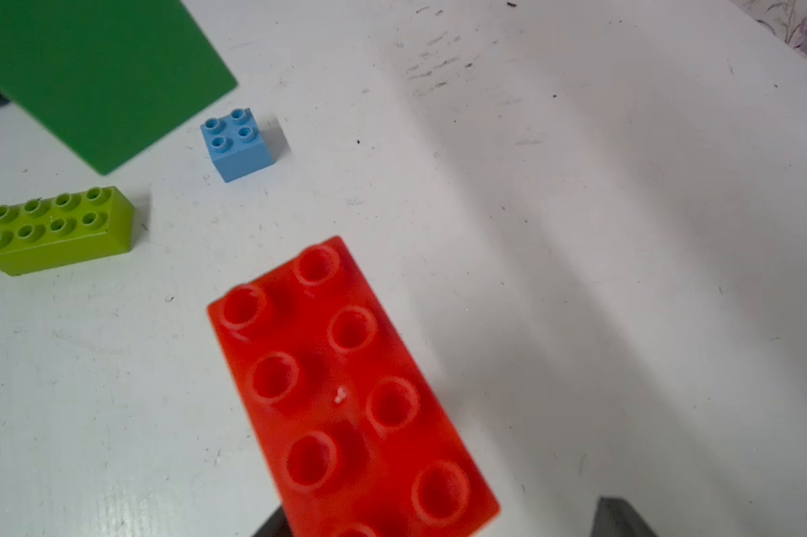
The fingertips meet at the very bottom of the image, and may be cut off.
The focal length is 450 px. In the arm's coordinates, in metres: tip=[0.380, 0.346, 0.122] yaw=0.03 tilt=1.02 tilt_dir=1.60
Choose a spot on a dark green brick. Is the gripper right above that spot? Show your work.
Dark green brick: at (42, 15)
Going straight down, the gripper lands at: (448, 524)
Offset right in the picture ~ -0.063 m
Offset up in the picture ~ 0.058 m
Picture right, in the arm's axes = (cos(yaw), sin(yaw)) = (cos(0.03), sin(0.03)) = (1.000, 0.030)
Picture up, in the arm's axes = (-sin(yaw), cos(yaw)) = (-0.030, 1.000)
Move = offset right * picture right + offset up * picture up = -0.063 * (1.000, 0.030) + 0.058 * (-0.030, 1.000) = (-0.065, 0.056) m
New position = tip + move = (0.380, 0.346) + (-0.065, 0.056) = (0.315, 0.402) m
Distance to move = sqrt((-0.065)**2 + 0.056**2) = 0.086 m
Lined up (within 0.02 m)? 0.086 >= 0.02, so no
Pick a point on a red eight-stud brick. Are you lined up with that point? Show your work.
Red eight-stud brick: at (348, 413)
Going straight down, the gripper lands at: (448, 524)
Offset right in the picture ~ -0.020 m
Offset up in the picture ~ 0.016 m
Picture right, in the arm's axes = (cos(yaw), sin(yaw)) = (cos(0.03), sin(0.03)) = (1.000, 0.030)
Picture up, in the arm's axes = (-sin(yaw), cos(yaw)) = (-0.030, 1.000)
Move = offset right * picture right + offset up * picture up = -0.020 * (1.000, 0.030) + 0.016 * (-0.030, 1.000) = (-0.020, 0.015) m
New position = tip + move = (0.380, 0.346) + (-0.020, 0.015) = (0.360, 0.361) m
Distance to move = sqrt((-0.020)**2 + 0.015**2) = 0.025 m
Lined up (within 0.02 m)? 0.025 >= 0.02, so no
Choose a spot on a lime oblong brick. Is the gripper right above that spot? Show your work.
Lime oblong brick: at (57, 230)
Going straight down, the gripper lands at: (448, 524)
Offset right in the picture ~ -0.209 m
Offset up in the picture ~ 0.132 m
Picture right, in the arm's axes = (cos(yaw), sin(yaw)) = (cos(0.03), sin(0.03)) = (1.000, 0.030)
Picture up, in the arm's axes = (-sin(yaw), cos(yaw)) = (-0.030, 1.000)
Move = offset right * picture right + offset up * picture up = -0.209 * (1.000, 0.030) + 0.132 * (-0.030, 1.000) = (-0.213, 0.126) m
New position = tip + move = (0.380, 0.346) + (-0.213, 0.126) = (0.167, 0.472) m
Distance to move = sqrt((-0.213)**2 + 0.126**2) = 0.247 m
Lined up (within 0.02 m)? 0.247 >= 0.02, so no
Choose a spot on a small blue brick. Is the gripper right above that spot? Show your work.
Small blue brick: at (237, 143)
Going straight down, the gripper lands at: (448, 524)
Offset right in the picture ~ -0.130 m
Offset up in the picture ~ 0.195 m
Picture right, in the arm's axes = (cos(yaw), sin(yaw)) = (cos(0.03), sin(0.03)) = (1.000, 0.030)
Picture up, in the arm's axes = (-sin(yaw), cos(yaw)) = (-0.030, 1.000)
Move = offset right * picture right + offset up * picture up = -0.130 * (1.000, 0.030) + 0.195 * (-0.030, 1.000) = (-0.136, 0.191) m
New position = tip + move = (0.380, 0.346) + (-0.136, 0.191) = (0.244, 0.537) m
Distance to move = sqrt((-0.136)**2 + 0.191**2) = 0.234 m
Lined up (within 0.02 m)? 0.234 >= 0.02, so no
